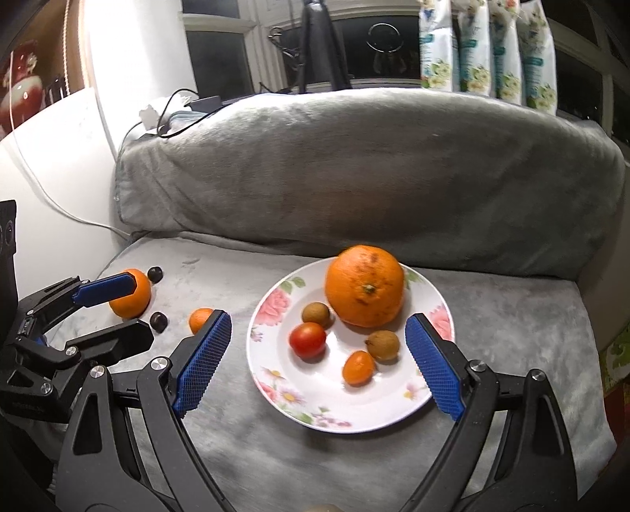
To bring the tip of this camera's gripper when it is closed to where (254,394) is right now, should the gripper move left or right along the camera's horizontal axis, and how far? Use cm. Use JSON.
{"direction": "left", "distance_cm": 5.7}

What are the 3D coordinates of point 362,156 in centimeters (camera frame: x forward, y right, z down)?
(21.2, 4.3, -8.6)

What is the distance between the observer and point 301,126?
0.695ft

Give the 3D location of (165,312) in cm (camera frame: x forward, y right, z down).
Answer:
(27.3, -20.3, 8.6)

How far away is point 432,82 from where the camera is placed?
0.278 meters

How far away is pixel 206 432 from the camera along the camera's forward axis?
0.496 ft

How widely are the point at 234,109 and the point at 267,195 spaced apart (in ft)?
0.381

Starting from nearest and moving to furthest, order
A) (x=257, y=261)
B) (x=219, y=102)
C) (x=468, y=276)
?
(x=468, y=276) < (x=257, y=261) < (x=219, y=102)

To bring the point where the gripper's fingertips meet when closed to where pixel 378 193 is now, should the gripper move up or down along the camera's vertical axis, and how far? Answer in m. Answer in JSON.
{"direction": "up", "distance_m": 0.091}

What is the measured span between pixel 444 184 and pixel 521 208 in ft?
0.306

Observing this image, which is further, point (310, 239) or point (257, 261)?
point (257, 261)

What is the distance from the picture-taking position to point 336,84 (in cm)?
26.4

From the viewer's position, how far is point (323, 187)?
0.242 metres

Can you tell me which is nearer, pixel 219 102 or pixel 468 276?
pixel 468 276

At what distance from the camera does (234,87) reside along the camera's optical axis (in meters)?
0.791

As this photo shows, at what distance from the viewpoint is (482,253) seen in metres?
0.228

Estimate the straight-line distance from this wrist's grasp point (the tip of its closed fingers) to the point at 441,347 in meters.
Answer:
0.069

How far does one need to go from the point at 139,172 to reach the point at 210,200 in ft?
0.713

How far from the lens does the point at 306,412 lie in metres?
0.144

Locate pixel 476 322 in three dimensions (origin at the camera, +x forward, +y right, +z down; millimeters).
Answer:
(196, 160, 74)

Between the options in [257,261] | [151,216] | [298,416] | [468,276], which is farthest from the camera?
[151,216]

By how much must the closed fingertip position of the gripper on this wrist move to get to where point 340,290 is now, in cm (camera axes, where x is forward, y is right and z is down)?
(6.9, 1.8, -0.2)

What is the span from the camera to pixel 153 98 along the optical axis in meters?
0.413

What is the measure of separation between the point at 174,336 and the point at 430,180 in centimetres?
32.9

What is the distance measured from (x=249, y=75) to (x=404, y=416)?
1.144m

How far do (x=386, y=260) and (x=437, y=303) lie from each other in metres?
0.064

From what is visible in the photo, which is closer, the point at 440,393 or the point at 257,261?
the point at 440,393
